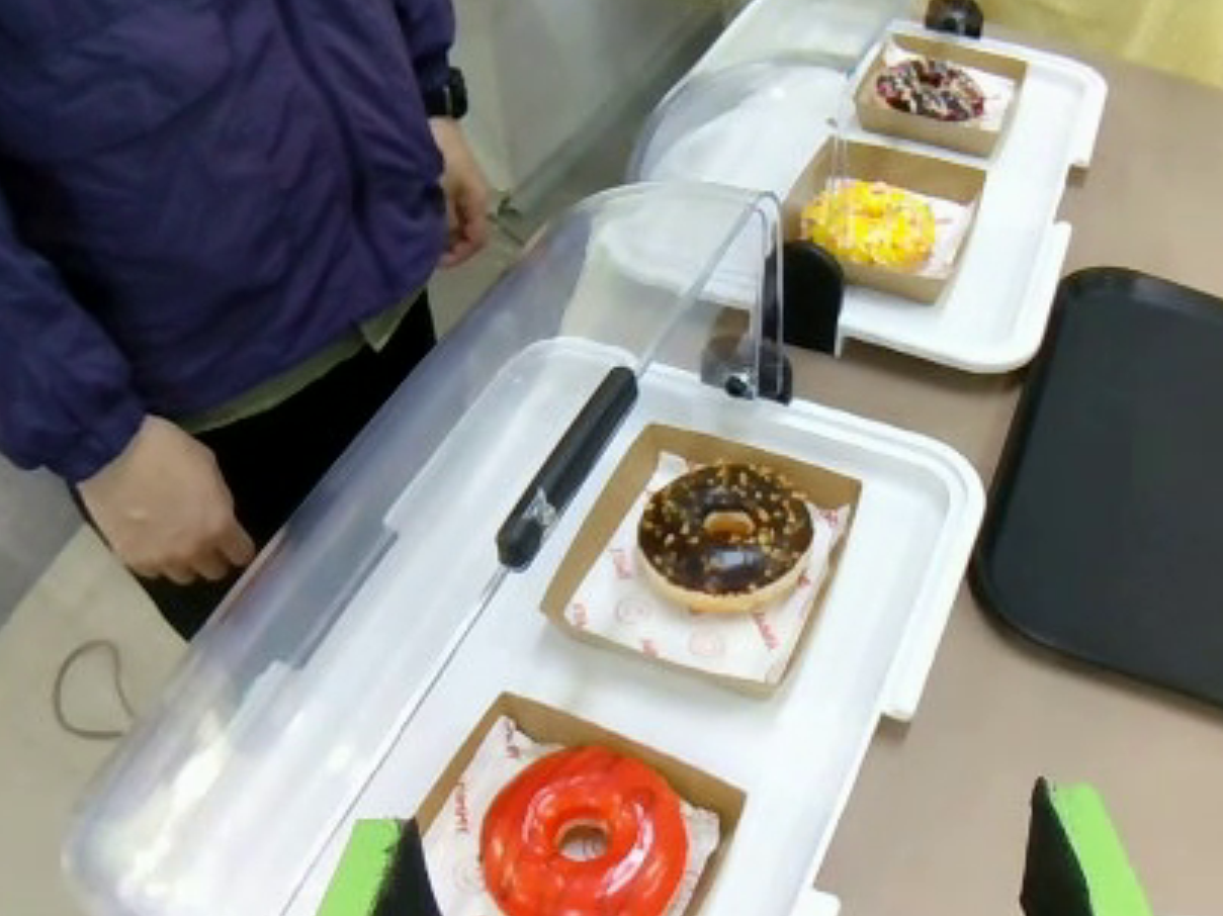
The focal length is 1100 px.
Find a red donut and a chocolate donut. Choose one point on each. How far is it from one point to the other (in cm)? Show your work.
Red donut: pixel (599, 902), depth ≈ 44.2 cm
Chocolate donut: pixel (726, 532), depth ≈ 58.3 cm
Gap in the image plane ≈ 16.4 cm
Depth gap = 58.3 − 44.2 = 14.1 cm
Total distance = √(gap in the image plane² + depth gap²) = √(16.4² + 14.1²) = 21.6 cm
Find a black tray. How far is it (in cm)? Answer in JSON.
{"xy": [1194, 511], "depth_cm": 61.2}
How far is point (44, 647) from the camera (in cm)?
164.0
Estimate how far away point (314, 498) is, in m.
0.567
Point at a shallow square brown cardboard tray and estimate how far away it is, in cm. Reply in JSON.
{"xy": [820, 486], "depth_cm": 61.1}
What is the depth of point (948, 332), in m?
0.706
